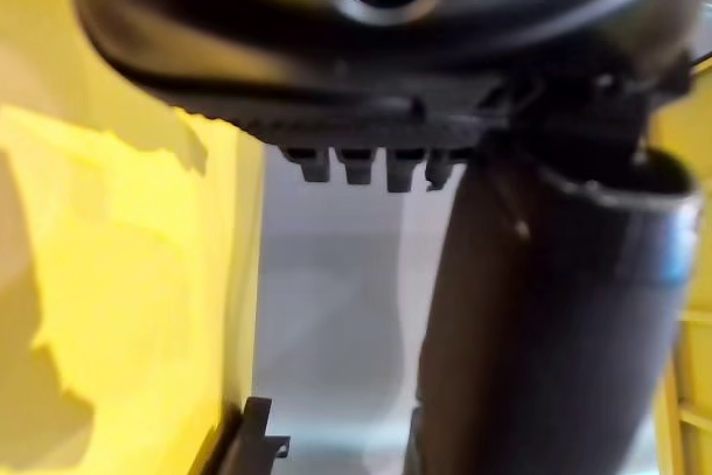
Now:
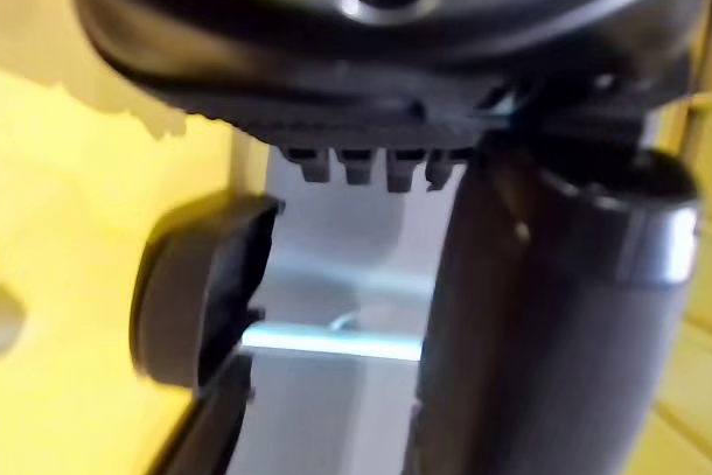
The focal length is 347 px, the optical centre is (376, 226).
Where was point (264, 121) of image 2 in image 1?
on the gripper
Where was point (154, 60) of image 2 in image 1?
on the gripper
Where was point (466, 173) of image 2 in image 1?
on the gripper
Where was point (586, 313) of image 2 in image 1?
on the gripper
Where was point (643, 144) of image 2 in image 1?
on the gripper
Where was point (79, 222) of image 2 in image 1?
out of view
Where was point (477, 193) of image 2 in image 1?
on the gripper
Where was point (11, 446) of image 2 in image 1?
out of view
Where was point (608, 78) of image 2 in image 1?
on the gripper
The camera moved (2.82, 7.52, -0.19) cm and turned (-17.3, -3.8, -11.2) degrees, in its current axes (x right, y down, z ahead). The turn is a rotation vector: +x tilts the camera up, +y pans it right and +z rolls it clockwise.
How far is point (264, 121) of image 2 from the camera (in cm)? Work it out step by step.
In image 1: it moves with the camera, so can't triangulate
Estimated depth ≈ 6.0 cm
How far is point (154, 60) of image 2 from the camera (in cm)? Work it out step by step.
In image 1: it moves with the camera, so can't triangulate
Estimated depth ≈ 4.7 cm
